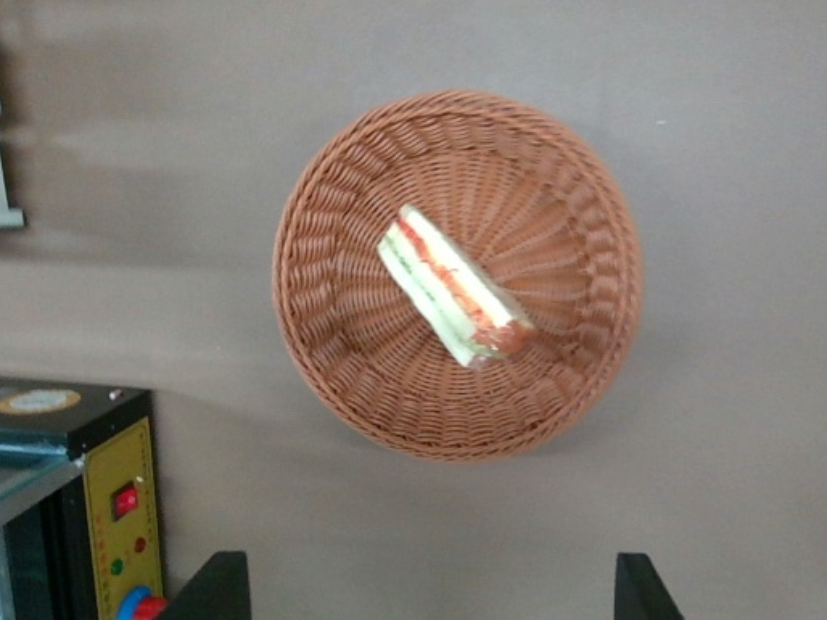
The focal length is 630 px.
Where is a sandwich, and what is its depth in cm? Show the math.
Pixel: (448, 287)
Edge pixels: (422, 314), (472, 264)
Size in pixels = sqrt((472 - 422)^2 + (314 - 264)^2) = 71 px
True size: about 5.3 cm
Distance = focal length * true size / size in pixels = 630 * 5.3 / 71 = 47.0 cm
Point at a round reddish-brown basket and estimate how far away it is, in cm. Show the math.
Pixel: (335, 371)
Edge pixels: (275, 309), (638, 244)
Size in pixels = sqrt((638 - 275)^2 + (309 - 244)^2) = 369 px
True size: about 29.3 cm
Distance = focal length * true size / size in pixels = 630 * 29.3 / 369 = 50.0 cm
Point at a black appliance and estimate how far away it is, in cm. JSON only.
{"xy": [61, 516], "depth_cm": 47.6}
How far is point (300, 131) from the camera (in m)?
0.517
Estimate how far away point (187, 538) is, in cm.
61.8
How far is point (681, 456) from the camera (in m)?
0.578
